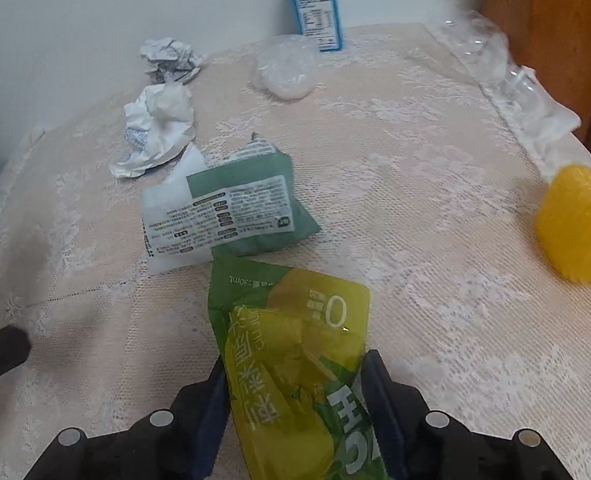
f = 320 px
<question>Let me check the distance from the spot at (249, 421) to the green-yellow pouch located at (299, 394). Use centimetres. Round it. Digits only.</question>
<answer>2</answer>
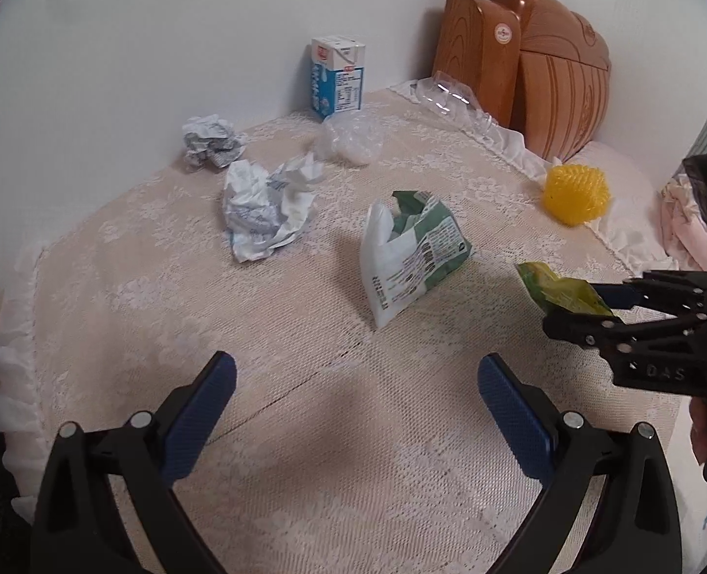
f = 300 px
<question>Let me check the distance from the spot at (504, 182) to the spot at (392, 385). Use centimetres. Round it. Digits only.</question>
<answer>26</answer>
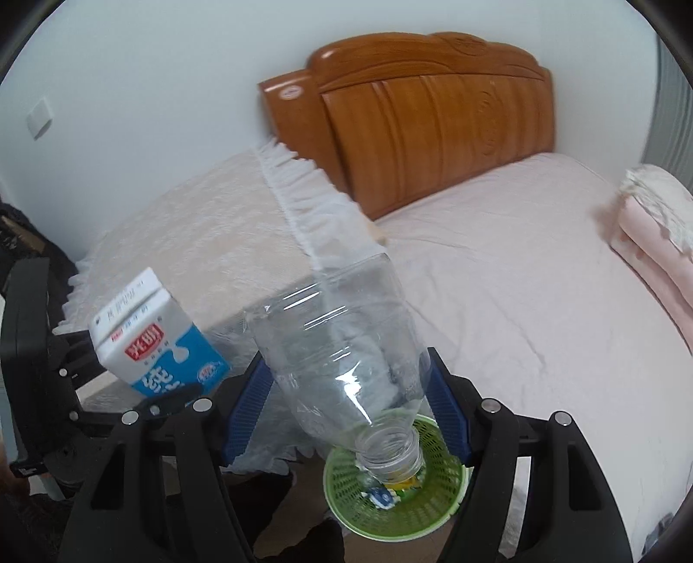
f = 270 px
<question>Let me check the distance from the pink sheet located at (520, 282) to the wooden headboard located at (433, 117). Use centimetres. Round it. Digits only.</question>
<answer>55</answer>
